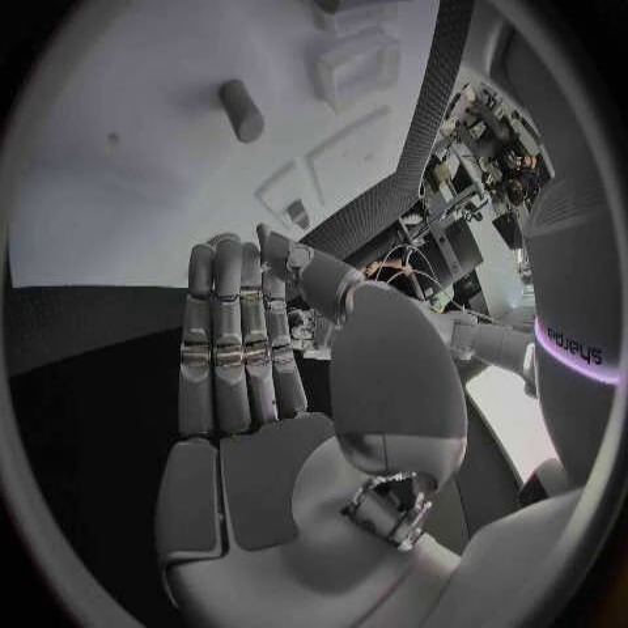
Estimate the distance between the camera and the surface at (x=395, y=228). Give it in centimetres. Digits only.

121.3

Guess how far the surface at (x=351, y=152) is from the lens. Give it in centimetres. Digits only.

18.5

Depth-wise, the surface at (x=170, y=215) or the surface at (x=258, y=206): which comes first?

surface at (x=170, y=215)

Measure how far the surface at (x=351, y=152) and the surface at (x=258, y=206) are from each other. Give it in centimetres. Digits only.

13.0

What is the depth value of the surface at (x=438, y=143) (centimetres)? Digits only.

81.3

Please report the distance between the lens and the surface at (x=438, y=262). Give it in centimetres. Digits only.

102.7

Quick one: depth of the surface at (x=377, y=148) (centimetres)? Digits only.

19.8

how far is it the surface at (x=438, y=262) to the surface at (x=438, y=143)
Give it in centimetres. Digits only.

70.6

